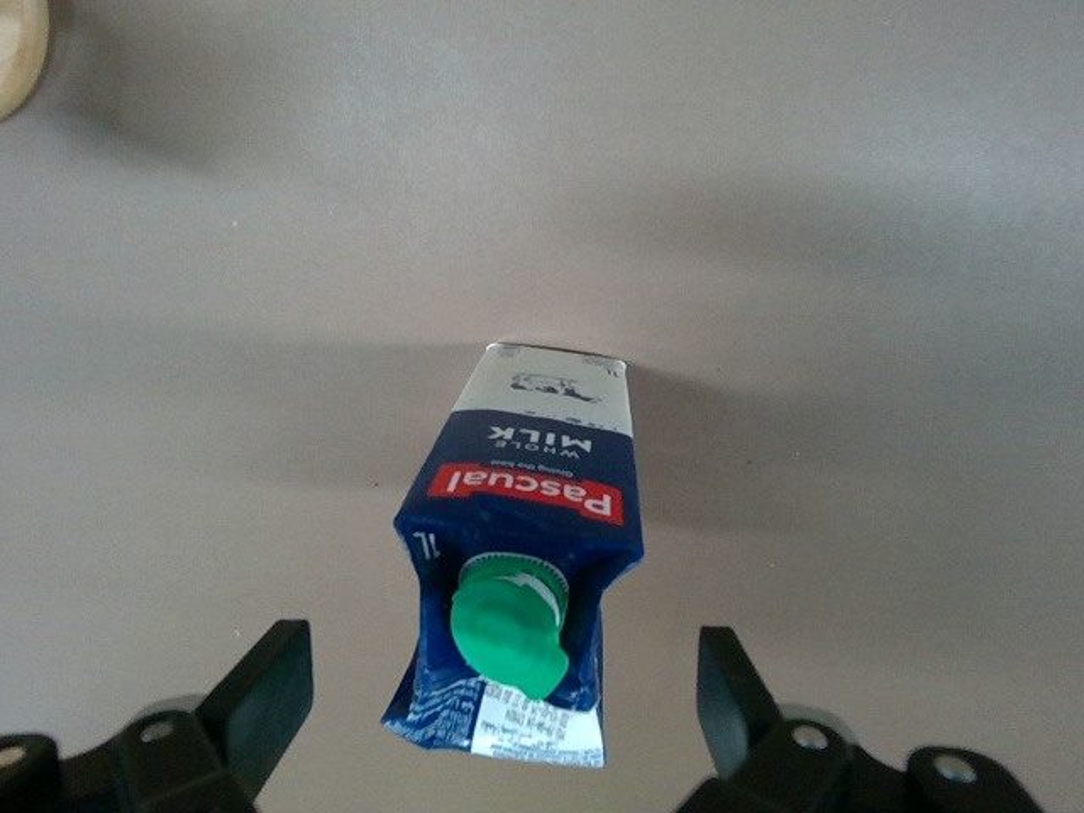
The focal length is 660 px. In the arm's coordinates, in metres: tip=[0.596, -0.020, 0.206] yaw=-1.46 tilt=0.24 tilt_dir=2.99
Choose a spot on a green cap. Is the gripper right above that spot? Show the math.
Green cap: pixel (510, 602)
Spot straight below the gripper: (507, 656)
Error right in the picture ≈ 0.001 m
Error up in the picture ≈ 0.014 m
Picture right, in the arm's axes = (cos(yaw), sin(yaw)) = (cos(-1.46), sin(-1.46)) = (0.111, -0.994)
Picture up, in the arm's axes = (-sin(yaw), cos(yaw)) = (0.994, 0.111)
Move = error right × picture right + error up × picture up = 0.001 × (0.111, -0.994) + 0.014 × (0.994, 0.111) = (0.014, 0.001) m
Goal = tip + move = (0.596, -0.020) + (0.014, 0.001) = (0.610, -0.019) m
Distance to move = √(0.014² + 0.001²) = 0.014 m
Lined up (within 0.02 m)? 0.014 < 0.02, so yes
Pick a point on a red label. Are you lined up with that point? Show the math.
Red label: pixel (597, 500)
Spot straight below the gripper: (507, 656)
Error right in the picture ≈ 0.023 m
Error up in the picture ≈ 0.025 m
Picture right, in the arm's axes = (cos(yaw), sin(yaw)) = (cos(-1.46), sin(-1.46)) = (0.111, -0.994)
Picture up, in the arm's axes = (-sin(yaw), cos(yaw)) = (0.994, 0.111)
Move = error right × picture right + error up × picture up = 0.023 × (0.111, -0.994) + 0.025 × (0.994, 0.111) = (0.027, -0.020) m
Goal = tip + move = (0.596, -0.020) + (0.027, -0.020) = (0.623, -0.040) m
Distance to move = √(0.027² + (-0.020)²) = 0.034 m
Lined up (within 0.02 m)? 0.034 ≥ 0.02, so no
